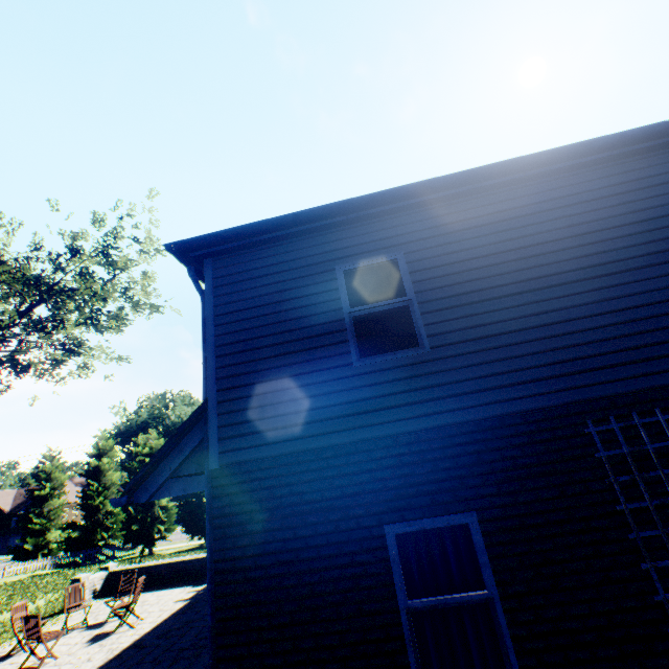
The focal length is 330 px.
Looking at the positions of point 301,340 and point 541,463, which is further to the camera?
point 301,340

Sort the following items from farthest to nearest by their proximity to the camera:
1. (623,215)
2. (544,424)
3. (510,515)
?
(623,215) > (544,424) > (510,515)

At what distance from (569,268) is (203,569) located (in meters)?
15.6

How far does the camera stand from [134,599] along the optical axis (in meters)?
9.62

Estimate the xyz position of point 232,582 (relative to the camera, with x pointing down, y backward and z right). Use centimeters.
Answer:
(289, -390, -119)

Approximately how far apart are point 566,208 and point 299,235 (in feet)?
12.9

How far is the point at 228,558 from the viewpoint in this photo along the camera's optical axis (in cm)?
399

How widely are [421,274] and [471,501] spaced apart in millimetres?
2959

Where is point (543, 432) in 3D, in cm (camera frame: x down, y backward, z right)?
(114, -391, 244)

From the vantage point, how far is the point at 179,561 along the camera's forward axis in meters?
13.2

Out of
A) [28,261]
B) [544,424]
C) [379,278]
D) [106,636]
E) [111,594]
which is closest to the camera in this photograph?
[544,424]

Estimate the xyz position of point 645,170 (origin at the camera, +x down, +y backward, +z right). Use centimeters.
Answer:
(-235, -481, 447)

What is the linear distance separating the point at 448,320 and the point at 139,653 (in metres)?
10.2

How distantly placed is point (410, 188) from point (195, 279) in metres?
3.63

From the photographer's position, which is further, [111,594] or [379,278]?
[111,594]

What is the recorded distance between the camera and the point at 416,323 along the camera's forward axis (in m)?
4.63

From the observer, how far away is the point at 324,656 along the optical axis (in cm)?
354

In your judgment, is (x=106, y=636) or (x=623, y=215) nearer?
(x=623, y=215)

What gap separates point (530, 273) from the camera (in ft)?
15.0

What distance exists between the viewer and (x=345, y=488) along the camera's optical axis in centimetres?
404

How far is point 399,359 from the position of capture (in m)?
4.46

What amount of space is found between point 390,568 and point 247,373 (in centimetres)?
294

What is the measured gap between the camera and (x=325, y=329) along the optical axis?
4773 millimetres
